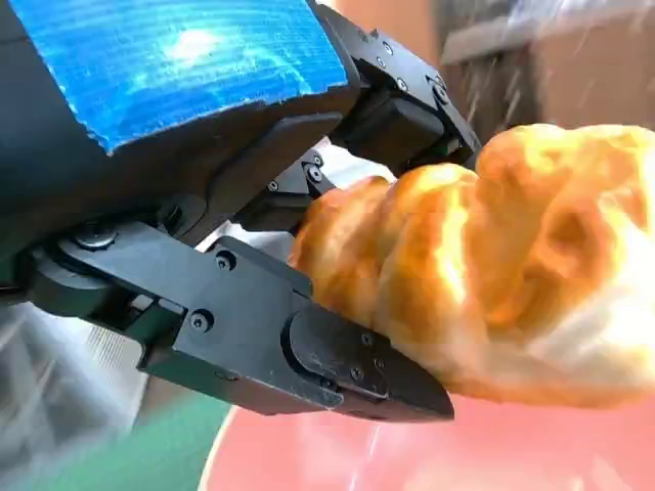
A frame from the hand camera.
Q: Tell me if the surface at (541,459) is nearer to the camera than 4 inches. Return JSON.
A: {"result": false}
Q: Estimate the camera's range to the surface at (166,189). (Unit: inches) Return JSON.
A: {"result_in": 3}
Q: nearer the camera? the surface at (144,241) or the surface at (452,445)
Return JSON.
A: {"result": "surface at (144,241)"}
